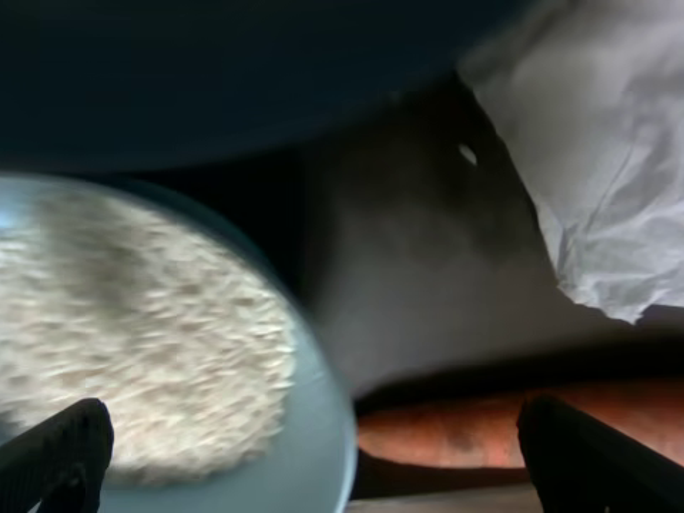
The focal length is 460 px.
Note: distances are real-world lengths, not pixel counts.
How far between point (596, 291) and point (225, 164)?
0.323ft

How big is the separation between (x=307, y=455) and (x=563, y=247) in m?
0.084

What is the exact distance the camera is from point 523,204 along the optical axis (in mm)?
131

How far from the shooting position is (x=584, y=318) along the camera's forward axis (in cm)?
14.9

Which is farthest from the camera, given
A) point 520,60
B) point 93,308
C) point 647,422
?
point 647,422

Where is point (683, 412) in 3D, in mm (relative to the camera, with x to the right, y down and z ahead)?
(99, 45, 139)

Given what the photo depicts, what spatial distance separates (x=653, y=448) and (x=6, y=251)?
0.184 m

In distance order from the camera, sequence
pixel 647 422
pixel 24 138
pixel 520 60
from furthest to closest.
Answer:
pixel 647 422
pixel 520 60
pixel 24 138

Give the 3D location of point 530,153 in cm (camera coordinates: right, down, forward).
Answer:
(4.3, -2.3, 10.7)

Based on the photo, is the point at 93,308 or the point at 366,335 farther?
the point at 366,335

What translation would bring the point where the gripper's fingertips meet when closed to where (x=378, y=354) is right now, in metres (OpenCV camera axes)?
(0.017, -0.004, 0.050)

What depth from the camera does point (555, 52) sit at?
3.63 inches

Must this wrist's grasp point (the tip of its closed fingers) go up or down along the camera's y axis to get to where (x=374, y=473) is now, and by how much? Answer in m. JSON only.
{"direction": "down", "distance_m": 0.036}

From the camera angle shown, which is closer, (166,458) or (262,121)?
(262,121)

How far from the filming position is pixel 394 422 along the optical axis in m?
0.144

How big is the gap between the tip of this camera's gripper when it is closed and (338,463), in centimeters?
2.0

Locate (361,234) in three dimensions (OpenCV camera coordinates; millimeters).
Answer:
(5, -6, 129)

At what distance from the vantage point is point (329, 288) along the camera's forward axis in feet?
0.441

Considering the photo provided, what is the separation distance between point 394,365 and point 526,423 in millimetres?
54

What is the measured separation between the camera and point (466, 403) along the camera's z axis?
14.5cm

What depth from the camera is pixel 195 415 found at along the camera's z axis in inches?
5.16

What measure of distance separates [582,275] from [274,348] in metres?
0.081

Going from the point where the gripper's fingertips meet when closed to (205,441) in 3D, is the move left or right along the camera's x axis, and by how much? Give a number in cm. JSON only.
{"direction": "left", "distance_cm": 3.4}

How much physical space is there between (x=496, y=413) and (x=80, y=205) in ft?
0.420

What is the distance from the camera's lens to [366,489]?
15.0cm

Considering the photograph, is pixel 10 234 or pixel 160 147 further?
pixel 10 234

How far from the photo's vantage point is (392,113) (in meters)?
0.118
